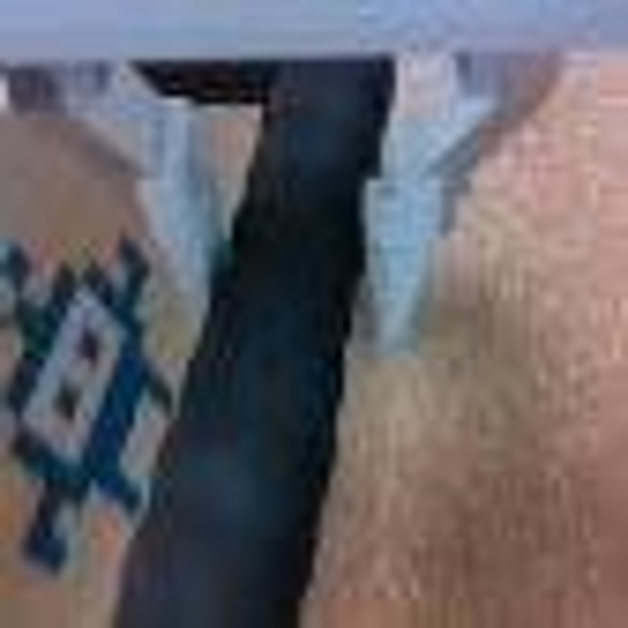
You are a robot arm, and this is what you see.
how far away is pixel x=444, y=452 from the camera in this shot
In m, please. 0.310
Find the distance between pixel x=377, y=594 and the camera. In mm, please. 287
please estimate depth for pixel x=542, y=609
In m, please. 0.272
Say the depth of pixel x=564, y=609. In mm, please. 271
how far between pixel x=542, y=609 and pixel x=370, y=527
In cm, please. 6.7
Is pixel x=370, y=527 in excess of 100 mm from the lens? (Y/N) Y
